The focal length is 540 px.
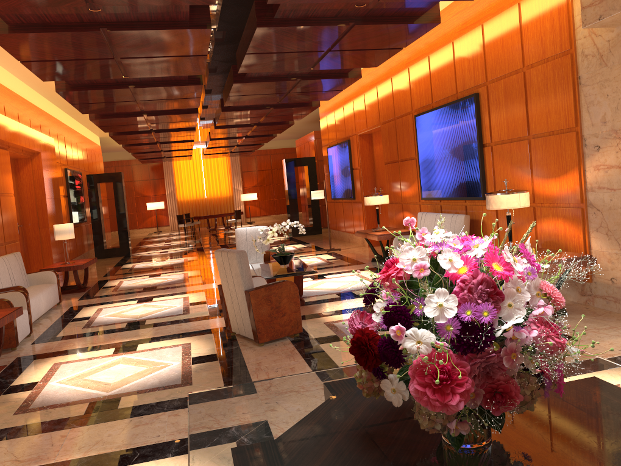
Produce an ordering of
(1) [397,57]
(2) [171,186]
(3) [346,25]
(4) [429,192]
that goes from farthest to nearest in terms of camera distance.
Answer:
(2) [171,186] > (1) [397,57] > (4) [429,192] > (3) [346,25]

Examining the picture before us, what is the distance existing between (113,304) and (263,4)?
5.16 metres

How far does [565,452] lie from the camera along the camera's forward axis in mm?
1473

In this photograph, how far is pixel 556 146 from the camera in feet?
19.3

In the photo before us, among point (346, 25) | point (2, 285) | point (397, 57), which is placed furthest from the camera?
point (397, 57)

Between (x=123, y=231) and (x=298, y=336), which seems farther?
(x=123, y=231)

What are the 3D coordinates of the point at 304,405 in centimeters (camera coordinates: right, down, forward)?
(-2, 61, 194)

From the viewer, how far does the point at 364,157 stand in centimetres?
1251

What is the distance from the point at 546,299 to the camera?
1449 millimetres

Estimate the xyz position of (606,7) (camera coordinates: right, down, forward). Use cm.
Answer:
(255, -194, 459)

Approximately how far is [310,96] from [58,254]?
20.8 ft

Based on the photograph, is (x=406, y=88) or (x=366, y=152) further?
(x=366, y=152)

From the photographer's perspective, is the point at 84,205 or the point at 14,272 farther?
the point at 84,205

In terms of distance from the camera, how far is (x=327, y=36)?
6319 millimetres

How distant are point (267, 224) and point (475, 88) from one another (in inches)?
715

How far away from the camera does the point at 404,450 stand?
156cm

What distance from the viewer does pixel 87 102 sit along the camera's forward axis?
8999 millimetres

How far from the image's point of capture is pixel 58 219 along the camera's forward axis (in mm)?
11880

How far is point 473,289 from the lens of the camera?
1313 mm

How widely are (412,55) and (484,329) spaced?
8.59 metres

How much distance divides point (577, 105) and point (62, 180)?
11.9m

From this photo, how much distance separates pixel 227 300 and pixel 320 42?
3315mm

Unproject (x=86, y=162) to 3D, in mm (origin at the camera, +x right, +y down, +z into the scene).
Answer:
(-7048, -2214, 16893)
